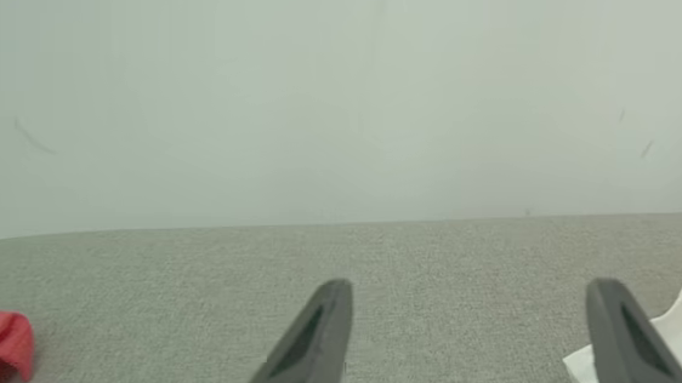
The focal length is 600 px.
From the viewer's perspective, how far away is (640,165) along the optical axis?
1.773 feet

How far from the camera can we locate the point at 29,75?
0.546 m

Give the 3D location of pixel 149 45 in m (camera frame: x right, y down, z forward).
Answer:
(-0.151, -0.117, 0.527)

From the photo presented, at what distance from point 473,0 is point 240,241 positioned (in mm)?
271

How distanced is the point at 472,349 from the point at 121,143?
1.319 feet

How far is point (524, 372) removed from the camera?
0.806 ft

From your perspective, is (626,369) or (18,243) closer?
(626,369)

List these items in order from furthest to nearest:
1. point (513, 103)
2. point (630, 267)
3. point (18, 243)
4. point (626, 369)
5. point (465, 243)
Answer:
point (513, 103) > point (18, 243) > point (465, 243) > point (630, 267) > point (626, 369)

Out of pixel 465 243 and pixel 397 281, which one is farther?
pixel 465 243

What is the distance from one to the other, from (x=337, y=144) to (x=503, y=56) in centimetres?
16.4

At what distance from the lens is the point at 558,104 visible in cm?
52.1

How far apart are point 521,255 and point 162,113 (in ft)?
1.117

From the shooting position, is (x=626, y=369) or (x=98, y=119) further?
(x=98, y=119)

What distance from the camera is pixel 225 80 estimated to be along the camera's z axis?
1.745ft

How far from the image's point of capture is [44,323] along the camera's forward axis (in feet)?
1.078

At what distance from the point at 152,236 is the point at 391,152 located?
216 millimetres

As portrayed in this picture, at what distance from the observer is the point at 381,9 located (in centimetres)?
49.9

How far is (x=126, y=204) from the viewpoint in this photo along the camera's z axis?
1.923ft

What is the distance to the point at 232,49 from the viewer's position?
0.520 metres

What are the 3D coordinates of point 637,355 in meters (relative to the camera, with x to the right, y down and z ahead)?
(0.041, 0.023, 0.076)

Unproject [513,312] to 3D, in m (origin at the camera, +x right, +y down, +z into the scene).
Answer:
(0.087, 0.061, 0.290)

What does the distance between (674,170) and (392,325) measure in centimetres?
40.1

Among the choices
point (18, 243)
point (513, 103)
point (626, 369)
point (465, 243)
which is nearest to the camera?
point (626, 369)
